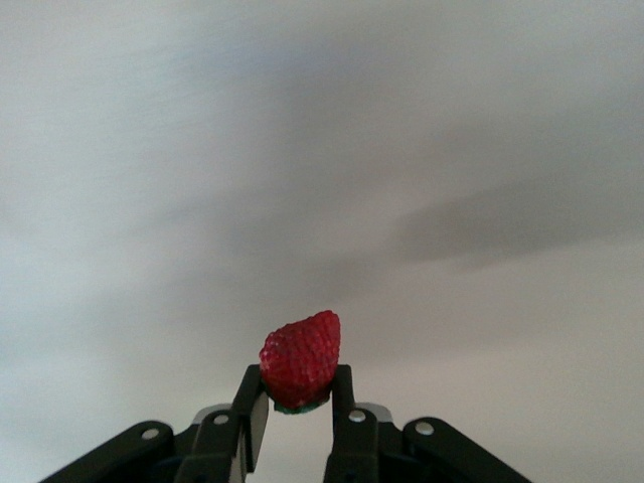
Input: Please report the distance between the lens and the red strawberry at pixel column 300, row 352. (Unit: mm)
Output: 142 millimeters
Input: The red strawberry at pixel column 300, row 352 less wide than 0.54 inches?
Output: No
